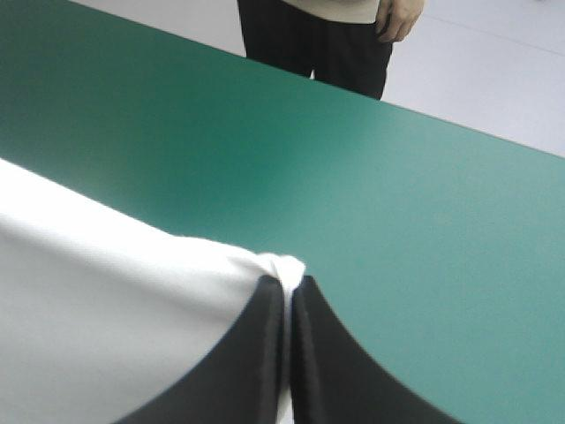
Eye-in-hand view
- Depth order question: does point (x=387, y=255) come after point (x=527, y=26) going away from the camera?
- nope
- For this photo, is point (x=360, y=215) or point (x=501, y=87) closer to the camera? Use a full sentence.
- Weighing point (x=360, y=215) against point (x=501, y=87) for camera distance, the nearer is point (x=360, y=215).
- Give the depth of point (x=508, y=58) relative to the camera. Use a full sentence.
- Seen from the camera, point (x=508, y=58) lies at a depth of 213.7 cm.
- Tell me how far into the scene point (x=561, y=216) sits, measured from the camera. Use a full sentence.
- Point (x=561, y=216) lies at roughly 61.2 cm from the camera.
